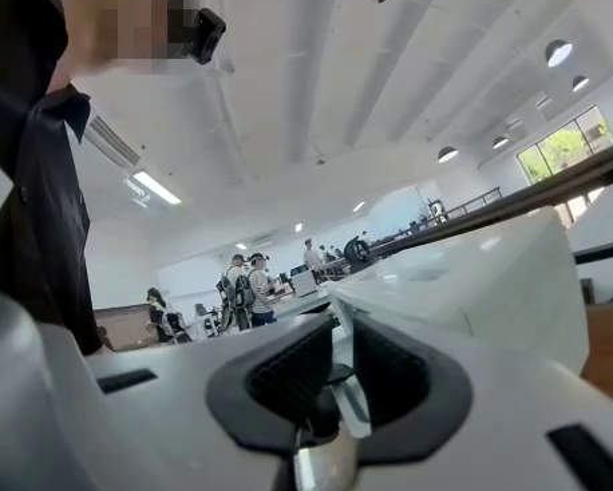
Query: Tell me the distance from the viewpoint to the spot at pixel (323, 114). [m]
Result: Approx. 3.39 m.
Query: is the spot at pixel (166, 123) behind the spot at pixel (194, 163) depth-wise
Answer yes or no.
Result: No.
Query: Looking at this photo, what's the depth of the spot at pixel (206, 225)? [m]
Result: Approx. 4.50 m.
